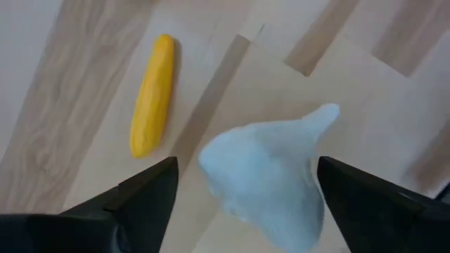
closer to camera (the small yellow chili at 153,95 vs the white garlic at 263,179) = the white garlic
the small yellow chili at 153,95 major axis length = 65 mm
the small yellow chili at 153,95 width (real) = 17 mm
